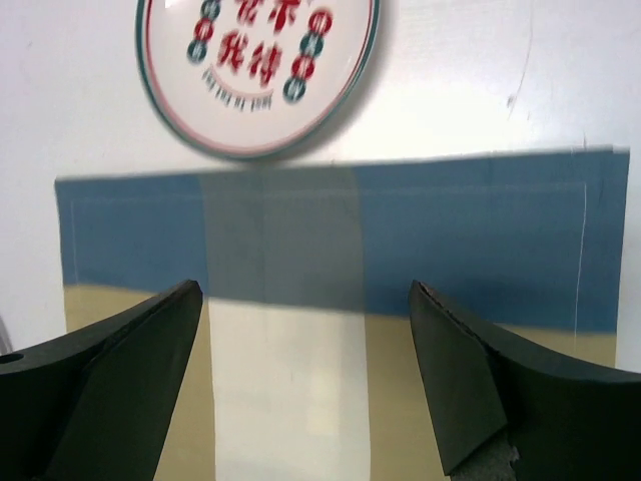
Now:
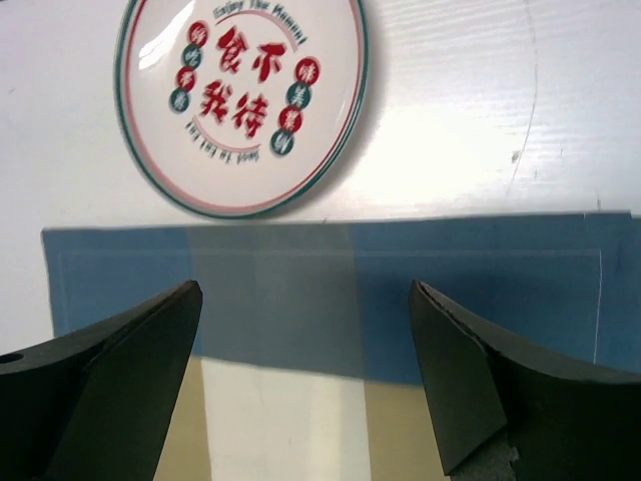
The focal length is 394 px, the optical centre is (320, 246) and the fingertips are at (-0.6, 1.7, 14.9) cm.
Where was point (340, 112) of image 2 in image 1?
[350, 61]
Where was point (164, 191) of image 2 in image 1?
[179, 134]
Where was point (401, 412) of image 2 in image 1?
[398, 345]
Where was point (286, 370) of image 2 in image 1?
[291, 307]
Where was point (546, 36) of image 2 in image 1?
out of view
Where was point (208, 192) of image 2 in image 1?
[222, 135]
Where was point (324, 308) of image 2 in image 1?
[328, 246]
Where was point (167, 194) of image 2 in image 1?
[182, 137]
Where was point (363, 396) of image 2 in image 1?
[363, 330]
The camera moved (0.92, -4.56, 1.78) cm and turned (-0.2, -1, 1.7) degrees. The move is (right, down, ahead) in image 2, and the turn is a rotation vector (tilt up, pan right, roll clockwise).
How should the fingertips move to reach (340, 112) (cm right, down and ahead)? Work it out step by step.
In image 1: (350, 61)
Lens distortion: small
Without the rotation = (350, 61) rotated by (0.2, 1, -1.7) degrees = (351, 58)
Disparity in y = 58 - 112 = -54 px
Pixels from centre = 58 - 246 = -188 px
Depth = (focal length × move down - pixels from centre × move ahead) / disparity = (394 × (-4.56) - (-188) × 1.78) / (-54) = (-1796.64 - (-334.64)) / (-54) = -1462 / (-54) = 27.1 cm
Right of the camera = (x - centre x) × depth / focal length = (340 - 320) × 27.1 / 394 = 1.4 cm
Down from the camera = (y - centre y) × depth / focal length = (112 - 246) × 27.1 / 394 = -9.2 cm
Offset = (right, down, depth) - fingertips = (1.4, -9.2, 27.1) - (-0.6, 1.7, 14.9) = (2.0, -10.9, 12.2) cm
Between the fingers? no
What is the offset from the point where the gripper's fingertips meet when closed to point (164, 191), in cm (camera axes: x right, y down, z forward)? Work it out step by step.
In image 1: (179, 134)
Lens distortion: small
Without the rotation = (179, 134) rotated by (0.2, 1, -1.7) degrees = (183, 137)
Disparity in y = 137 - 191 = -54 px
Pixels from centre = 137 - 246 = -109 px
Depth = (focal length × move down - pixels from centre × move ahead) / disparity = (394 × (-4.56) - (-109) × 1.78) / (-54) = (-1796.64 - (-194.02)) / (-54) = -1602.62 / (-54) = 29.7 cm
Right of the camera = (x - centre x) × depth / focal length = (164 - 320) × 29.7 / 394 = -11.8 cm
Down from the camera = (y - centre y) × depth / focal length = (191 - 246) × 29.7 / 394 = -4.1 cm
Offset = (right, down, depth) - fingertips = (-11.8, -4.1, 29.7) - (-0.6, 1.7, 14.9) = (-11.2, -5.8, 14.8) cm
Between the fingers? no
